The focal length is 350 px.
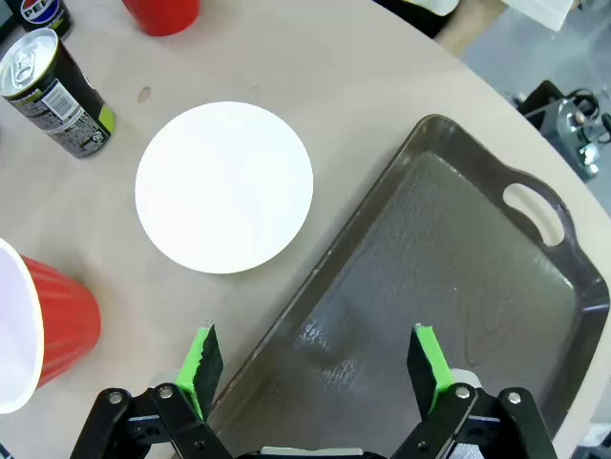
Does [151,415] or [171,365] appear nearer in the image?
[151,415]

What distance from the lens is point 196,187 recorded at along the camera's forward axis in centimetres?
20.6

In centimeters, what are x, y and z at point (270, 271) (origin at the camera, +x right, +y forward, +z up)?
(-2.9, 24.8, -2.4)

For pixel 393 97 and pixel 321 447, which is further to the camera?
pixel 393 97

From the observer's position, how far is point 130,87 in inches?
10.13

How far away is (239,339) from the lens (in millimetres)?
238

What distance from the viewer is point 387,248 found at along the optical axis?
25.9 centimetres

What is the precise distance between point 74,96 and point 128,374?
201 mm

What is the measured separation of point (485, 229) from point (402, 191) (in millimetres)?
83

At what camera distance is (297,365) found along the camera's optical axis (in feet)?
0.78

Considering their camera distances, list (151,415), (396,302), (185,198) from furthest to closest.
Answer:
(396,302) → (185,198) → (151,415)

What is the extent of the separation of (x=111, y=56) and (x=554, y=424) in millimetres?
550

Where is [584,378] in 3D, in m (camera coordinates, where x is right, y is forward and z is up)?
(0.270, 0.244, -0.139)

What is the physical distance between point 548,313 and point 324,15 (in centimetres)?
36.1

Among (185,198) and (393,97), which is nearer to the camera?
(185,198)

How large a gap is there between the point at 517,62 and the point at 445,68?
1.65 metres

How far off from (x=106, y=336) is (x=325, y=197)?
0.20 meters

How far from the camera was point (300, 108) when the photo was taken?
0.27 meters

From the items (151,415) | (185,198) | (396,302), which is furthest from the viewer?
(396,302)

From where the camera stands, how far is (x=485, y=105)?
0.981 ft

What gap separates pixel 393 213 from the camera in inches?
10.40

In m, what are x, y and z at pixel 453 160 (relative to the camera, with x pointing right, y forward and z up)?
(0.124, 0.277, 0.066)

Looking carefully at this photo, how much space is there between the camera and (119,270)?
0.23 m
